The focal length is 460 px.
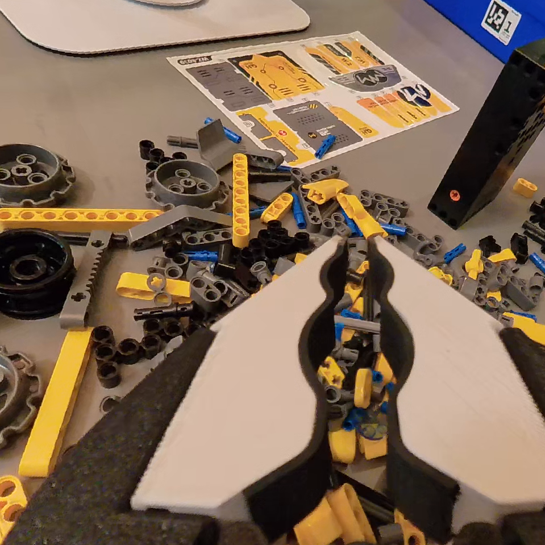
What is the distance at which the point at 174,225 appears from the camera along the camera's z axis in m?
0.225

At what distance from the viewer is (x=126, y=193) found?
0.251 metres

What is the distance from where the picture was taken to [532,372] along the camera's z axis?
77mm

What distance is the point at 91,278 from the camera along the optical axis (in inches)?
7.92

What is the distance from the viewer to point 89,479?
7.2 centimetres

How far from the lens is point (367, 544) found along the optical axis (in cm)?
14.4

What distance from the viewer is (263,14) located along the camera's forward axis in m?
0.403

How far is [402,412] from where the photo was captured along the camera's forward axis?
7.3cm

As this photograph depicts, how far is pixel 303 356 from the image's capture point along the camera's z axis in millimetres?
89

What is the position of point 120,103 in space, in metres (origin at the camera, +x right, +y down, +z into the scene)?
(-0.084, -0.099, 0.297)

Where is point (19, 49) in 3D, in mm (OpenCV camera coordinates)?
(-144, -131, 314)

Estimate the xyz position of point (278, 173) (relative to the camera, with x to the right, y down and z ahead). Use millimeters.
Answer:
(7, -55, 263)
